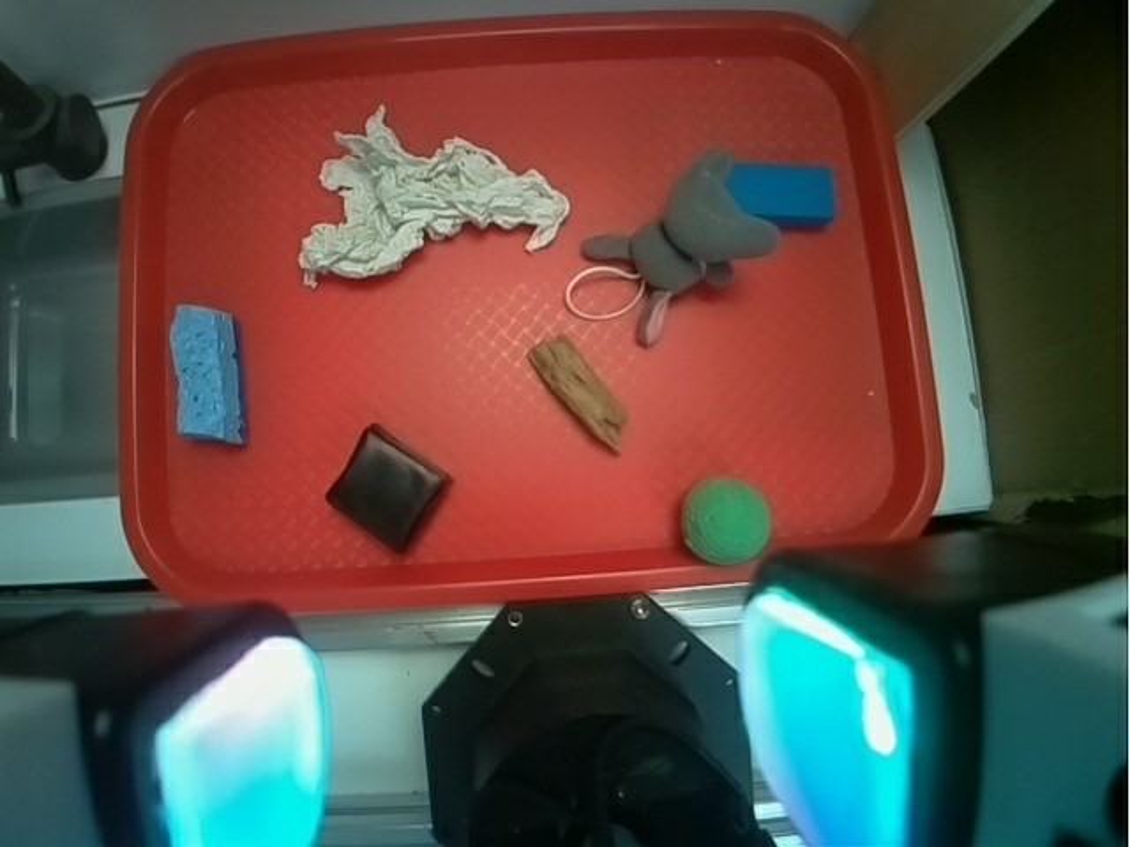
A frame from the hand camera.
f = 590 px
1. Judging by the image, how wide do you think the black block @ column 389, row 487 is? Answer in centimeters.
About 4.4 centimeters, judging by the image.
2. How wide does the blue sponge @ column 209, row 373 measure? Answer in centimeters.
3.1 centimeters, roughly.
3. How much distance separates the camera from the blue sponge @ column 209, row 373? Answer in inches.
About 10.7 inches.
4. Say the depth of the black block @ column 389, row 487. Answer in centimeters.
Somewhere near 26.5 centimeters.
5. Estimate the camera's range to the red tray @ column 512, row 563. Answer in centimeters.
Estimated at 27.9 centimeters.
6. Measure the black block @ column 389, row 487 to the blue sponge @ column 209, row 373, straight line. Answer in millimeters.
My estimate is 104 millimeters.
